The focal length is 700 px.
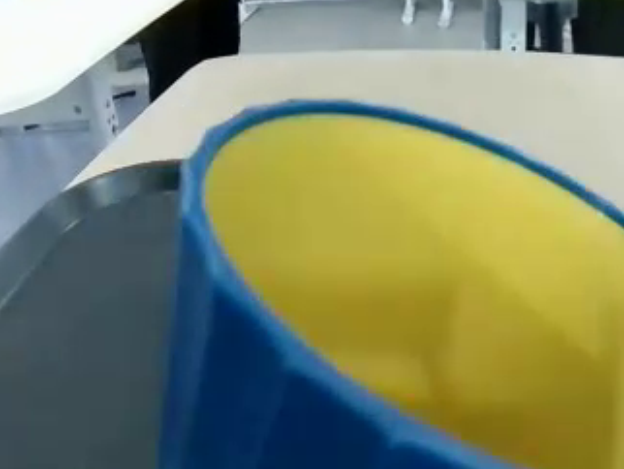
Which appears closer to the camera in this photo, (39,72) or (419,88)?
(419,88)

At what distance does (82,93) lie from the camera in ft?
2.680

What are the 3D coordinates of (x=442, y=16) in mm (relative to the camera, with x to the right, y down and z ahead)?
(698, -1178, 3609)

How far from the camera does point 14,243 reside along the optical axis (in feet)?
1.063

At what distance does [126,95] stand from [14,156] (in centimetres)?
62.9

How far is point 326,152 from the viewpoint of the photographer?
0.108 meters

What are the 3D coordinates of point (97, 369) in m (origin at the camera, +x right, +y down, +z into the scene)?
(-0.081, 0.050, 0.252)

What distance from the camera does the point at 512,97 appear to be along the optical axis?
0.442 m

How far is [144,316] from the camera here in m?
0.277

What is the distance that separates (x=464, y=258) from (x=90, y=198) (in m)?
0.285

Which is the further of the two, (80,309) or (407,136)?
(80,309)

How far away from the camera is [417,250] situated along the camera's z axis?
117mm

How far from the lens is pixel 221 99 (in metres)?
0.488

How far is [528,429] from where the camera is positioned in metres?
0.112

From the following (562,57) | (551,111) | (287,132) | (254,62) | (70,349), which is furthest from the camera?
(254,62)

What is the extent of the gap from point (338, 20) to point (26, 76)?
3.283m

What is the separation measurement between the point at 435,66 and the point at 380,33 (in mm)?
3092

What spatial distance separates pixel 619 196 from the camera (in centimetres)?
32.6

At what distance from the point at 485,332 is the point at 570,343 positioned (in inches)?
0.60

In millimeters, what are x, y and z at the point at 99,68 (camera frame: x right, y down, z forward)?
(-268, -214, 850)

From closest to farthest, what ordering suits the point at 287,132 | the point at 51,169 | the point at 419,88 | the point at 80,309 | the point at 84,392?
1. the point at 287,132
2. the point at 84,392
3. the point at 80,309
4. the point at 419,88
5. the point at 51,169

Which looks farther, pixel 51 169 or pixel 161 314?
pixel 51 169
